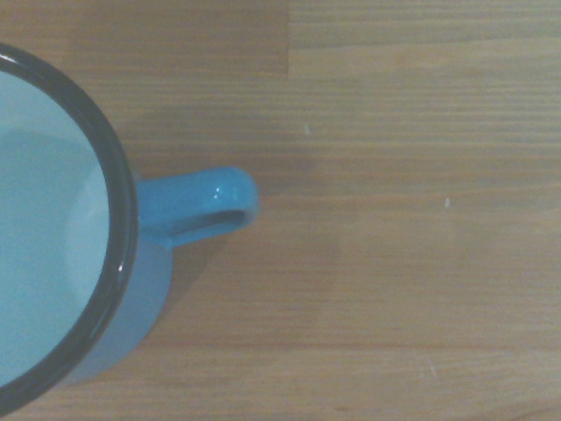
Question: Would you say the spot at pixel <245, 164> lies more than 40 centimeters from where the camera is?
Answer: No

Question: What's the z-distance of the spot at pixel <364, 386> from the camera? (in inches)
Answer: 9.3 inches

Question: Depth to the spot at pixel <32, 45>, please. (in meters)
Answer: 0.260 meters

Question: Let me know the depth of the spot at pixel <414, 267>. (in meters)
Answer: 0.241 meters

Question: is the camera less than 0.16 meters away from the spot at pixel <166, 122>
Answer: No

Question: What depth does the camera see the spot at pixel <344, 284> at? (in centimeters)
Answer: 24.1 centimeters

